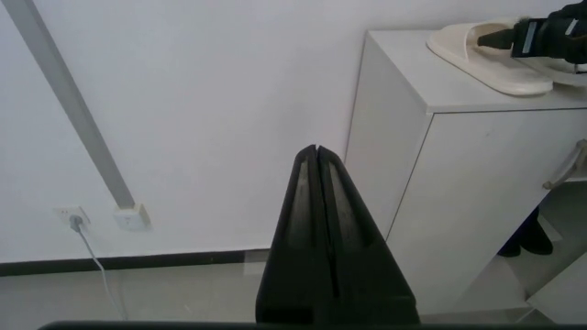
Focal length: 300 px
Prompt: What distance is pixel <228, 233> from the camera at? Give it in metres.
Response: 0.944 metres

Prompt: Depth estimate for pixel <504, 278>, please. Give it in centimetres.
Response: 89.1 centimetres

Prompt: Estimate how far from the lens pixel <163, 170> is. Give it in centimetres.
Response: 75.2 centimetres

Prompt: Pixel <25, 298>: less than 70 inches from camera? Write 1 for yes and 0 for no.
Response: 1

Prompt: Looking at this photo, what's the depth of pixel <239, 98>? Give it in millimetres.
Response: 637 millimetres

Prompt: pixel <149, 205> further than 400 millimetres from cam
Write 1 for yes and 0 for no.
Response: 1

